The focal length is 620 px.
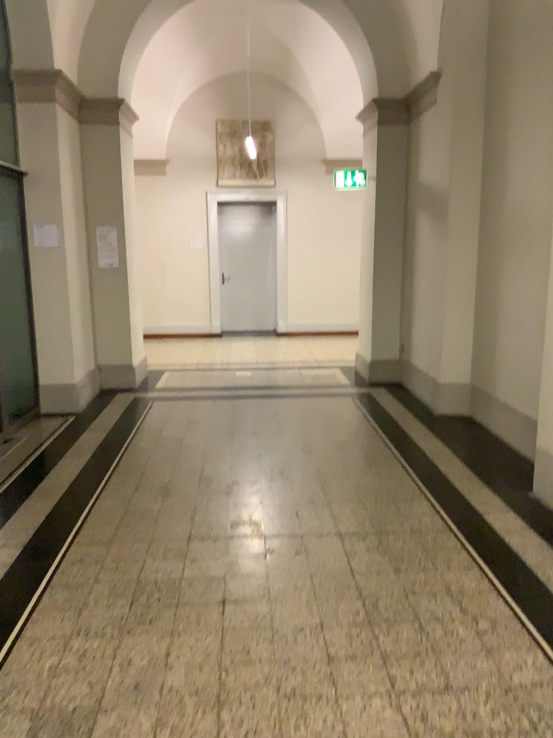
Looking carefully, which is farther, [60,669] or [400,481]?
[400,481]

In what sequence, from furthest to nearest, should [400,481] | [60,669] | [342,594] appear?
[400,481] > [342,594] > [60,669]

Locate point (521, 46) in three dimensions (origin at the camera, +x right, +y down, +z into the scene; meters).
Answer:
(1.76, -2.25, 4.41)

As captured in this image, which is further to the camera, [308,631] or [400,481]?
[400,481]

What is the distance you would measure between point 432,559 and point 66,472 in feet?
7.96

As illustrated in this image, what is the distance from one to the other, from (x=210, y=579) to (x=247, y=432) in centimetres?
215

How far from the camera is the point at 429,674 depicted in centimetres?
220

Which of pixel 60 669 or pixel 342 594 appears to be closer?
pixel 60 669

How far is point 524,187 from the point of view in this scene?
439 centimetres

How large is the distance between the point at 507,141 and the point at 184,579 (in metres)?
3.85

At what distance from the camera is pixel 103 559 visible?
3037 mm

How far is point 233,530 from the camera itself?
11.0 feet

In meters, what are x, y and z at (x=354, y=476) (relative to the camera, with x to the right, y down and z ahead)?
(0.53, 0.77, 4.12)

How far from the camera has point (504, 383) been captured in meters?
4.82

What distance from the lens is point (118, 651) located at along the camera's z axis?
2.34 m

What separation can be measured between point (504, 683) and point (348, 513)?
1.48 m

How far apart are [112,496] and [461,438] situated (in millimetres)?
2680

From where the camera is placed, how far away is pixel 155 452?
15.0ft

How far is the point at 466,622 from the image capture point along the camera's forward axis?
98.6 inches

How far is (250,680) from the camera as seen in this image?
7.13ft

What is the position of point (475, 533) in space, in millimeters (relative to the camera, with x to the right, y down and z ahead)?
(1100, 948, 3395)

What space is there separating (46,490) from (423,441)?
2.65m

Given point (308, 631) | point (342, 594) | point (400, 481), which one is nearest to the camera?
point (308, 631)
